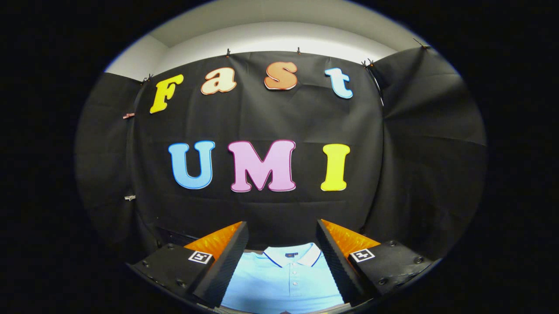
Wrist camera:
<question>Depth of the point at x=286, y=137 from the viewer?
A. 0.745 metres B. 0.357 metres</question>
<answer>A</answer>
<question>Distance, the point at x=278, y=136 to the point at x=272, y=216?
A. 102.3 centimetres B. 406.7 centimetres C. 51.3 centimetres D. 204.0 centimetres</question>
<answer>C</answer>
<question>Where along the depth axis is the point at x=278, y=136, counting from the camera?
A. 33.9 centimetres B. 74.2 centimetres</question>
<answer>B</answer>
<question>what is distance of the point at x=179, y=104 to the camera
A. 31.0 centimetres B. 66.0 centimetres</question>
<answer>B</answer>
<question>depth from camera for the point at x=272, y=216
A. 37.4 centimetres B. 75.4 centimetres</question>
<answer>B</answer>
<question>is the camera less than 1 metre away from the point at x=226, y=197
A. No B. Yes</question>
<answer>B</answer>
